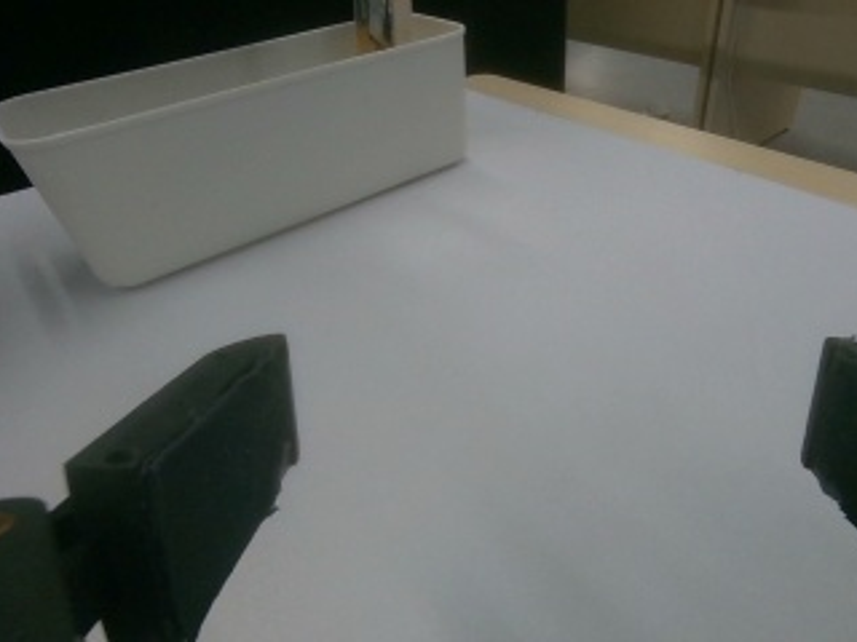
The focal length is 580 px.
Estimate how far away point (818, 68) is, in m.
1.503
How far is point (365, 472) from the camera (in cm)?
23.0
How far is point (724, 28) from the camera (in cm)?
162.0
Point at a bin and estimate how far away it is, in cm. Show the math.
Location: (234, 148)
Endpoints: (43, 199), (464, 93)
Size in pixels = sqrt((464 - 43)^2 + (199 - 93)^2) = 434 px
Physical size ≈ 26.0 cm
Distance from the camera = focal length * physical size / size in pixels = 580 * 26.0 / 434 = 34.7 cm
